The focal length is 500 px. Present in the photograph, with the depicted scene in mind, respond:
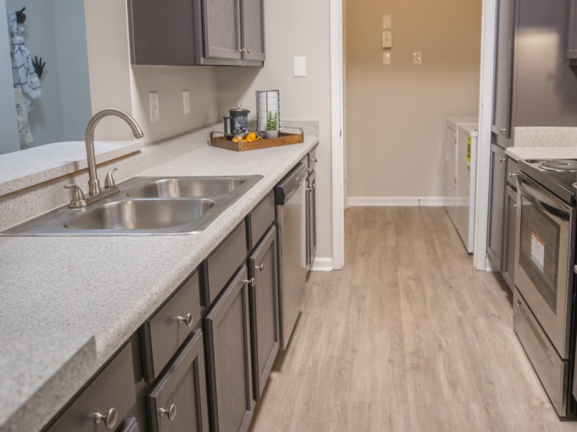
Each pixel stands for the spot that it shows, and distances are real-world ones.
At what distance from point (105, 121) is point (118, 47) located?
0.32 m

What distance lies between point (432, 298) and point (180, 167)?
63.8 inches

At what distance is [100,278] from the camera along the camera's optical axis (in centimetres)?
107

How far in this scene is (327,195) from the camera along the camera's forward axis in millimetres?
3304

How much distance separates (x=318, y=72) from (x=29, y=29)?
2786 mm

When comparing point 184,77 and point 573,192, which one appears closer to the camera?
point 573,192

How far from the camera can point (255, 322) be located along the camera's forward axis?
1854 millimetres

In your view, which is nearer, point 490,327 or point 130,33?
point 130,33

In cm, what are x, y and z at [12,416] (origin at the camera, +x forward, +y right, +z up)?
(50, -23, -17)

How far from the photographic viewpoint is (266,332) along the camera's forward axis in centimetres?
206

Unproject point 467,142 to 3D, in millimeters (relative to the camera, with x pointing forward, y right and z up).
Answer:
(3420, 1289, 526)

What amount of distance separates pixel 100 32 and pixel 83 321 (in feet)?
5.19

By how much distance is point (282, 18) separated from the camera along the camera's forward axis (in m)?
3.06

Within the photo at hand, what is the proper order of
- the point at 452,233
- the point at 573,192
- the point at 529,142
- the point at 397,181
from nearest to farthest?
the point at 573,192 → the point at 529,142 → the point at 452,233 → the point at 397,181

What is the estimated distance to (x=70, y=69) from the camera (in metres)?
4.84

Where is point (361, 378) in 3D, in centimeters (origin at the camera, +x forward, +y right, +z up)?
(226, 33, -70)

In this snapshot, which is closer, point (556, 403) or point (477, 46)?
point (556, 403)

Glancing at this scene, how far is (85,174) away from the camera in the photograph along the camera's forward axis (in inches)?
70.3

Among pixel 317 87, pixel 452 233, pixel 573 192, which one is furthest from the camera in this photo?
pixel 452 233

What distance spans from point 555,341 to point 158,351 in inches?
60.2

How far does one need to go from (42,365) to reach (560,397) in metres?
1.91

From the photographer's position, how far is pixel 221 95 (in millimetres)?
3270

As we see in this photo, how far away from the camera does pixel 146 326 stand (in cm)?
105
